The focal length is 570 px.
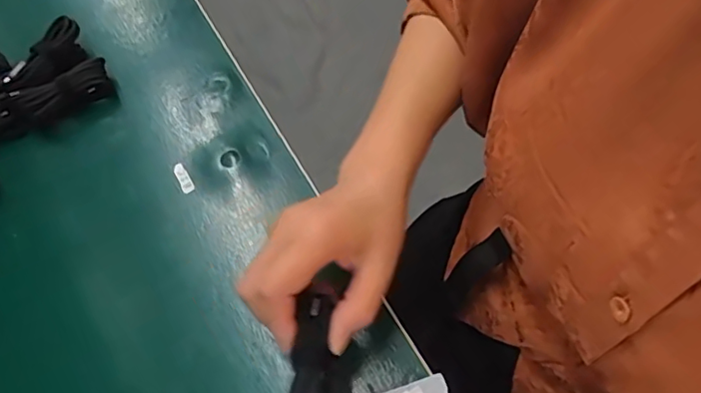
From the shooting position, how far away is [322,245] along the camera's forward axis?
0.324 meters

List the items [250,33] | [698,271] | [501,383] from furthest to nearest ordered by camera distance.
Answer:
1. [250,33]
2. [501,383]
3. [698,271]

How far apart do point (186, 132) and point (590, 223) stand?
13.06 inches

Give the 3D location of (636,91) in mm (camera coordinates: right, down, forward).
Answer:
(121, -44, 242)

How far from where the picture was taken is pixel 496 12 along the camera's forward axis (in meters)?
0.359

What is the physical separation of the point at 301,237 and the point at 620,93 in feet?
0.582

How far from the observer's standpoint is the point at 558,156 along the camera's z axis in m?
0.276

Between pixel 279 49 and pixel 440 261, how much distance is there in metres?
1.163

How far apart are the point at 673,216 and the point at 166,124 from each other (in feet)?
1.272

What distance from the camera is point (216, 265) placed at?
42.7cm

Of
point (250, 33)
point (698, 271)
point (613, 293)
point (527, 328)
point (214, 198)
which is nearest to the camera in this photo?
point (698, 271)

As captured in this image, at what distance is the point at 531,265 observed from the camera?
307mm

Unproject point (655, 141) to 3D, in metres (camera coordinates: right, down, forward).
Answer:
(0.125, -0.023, 0.236)

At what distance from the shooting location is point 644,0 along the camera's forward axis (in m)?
0.241

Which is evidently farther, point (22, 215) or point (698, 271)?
point (22, 215)

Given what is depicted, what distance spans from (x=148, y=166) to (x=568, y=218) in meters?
0.335

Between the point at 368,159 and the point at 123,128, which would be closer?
the point at 368,159

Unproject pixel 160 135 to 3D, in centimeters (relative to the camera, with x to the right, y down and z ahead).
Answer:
(-15.9, -5.1, 48.0)

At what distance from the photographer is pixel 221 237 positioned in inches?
17.12

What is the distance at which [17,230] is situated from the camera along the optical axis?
45.0 centimetres

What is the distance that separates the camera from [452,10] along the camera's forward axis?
0.419 m

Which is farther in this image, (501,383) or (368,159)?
(501,383)

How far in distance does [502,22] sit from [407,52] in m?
0.091
